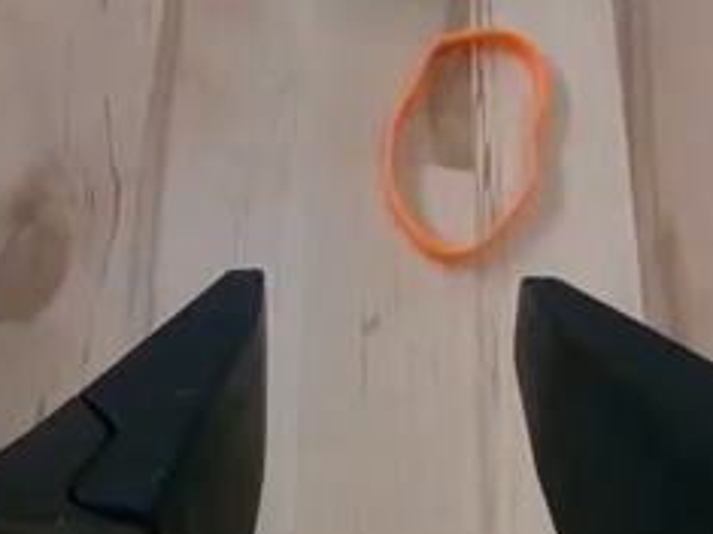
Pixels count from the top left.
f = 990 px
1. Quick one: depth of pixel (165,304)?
Around 23.7 cm.
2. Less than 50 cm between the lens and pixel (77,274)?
Yes.
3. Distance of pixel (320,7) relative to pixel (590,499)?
Around 20.9 cm.
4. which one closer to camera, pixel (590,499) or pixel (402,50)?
Pixel (590,499).
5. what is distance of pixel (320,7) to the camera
Around 27.3 cm.
